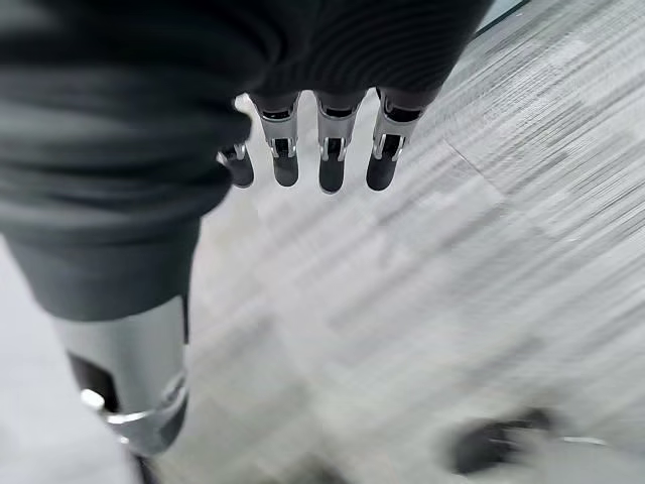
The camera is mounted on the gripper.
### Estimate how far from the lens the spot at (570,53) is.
0.625 m

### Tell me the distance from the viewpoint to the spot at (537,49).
0.651 m

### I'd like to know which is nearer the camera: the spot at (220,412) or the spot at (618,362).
The spot at (618,362)

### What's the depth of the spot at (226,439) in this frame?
0.719 m

